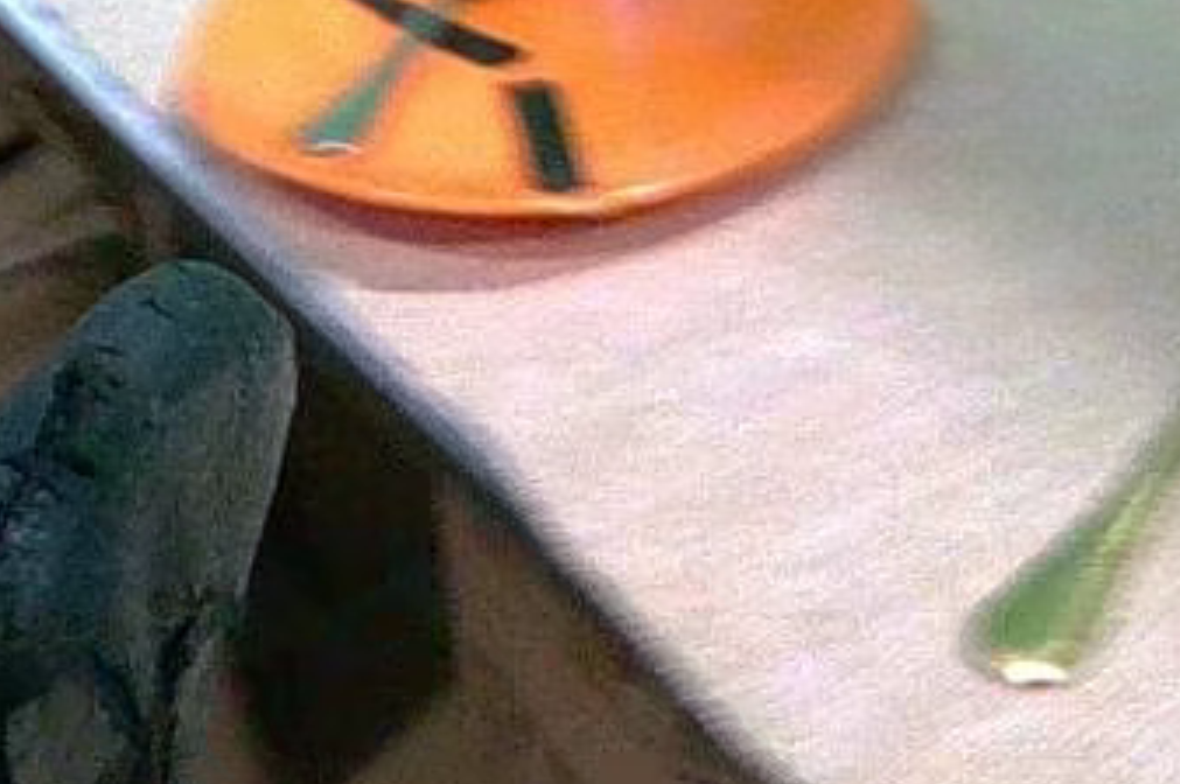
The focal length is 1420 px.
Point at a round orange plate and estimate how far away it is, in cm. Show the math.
Position in the image: (611, 124)
Endpoints: (180, 66), (901, 66)
Size in pixels = 901 - 180 = 721 px
Physical size: about 20.9 cm
Depth = focal length * physical size / size in pixels = 1420 * 20.9 / 721 = 41.2 cm
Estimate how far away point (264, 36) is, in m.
0.44
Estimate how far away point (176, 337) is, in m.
0.08
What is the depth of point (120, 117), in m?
0.42
